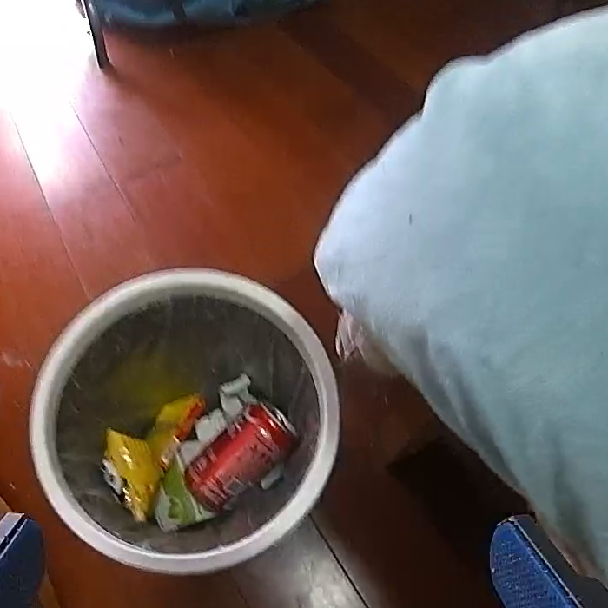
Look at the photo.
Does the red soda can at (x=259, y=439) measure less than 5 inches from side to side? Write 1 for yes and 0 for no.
1

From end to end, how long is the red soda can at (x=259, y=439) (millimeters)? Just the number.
119

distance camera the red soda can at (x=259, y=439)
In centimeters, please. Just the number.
50.7

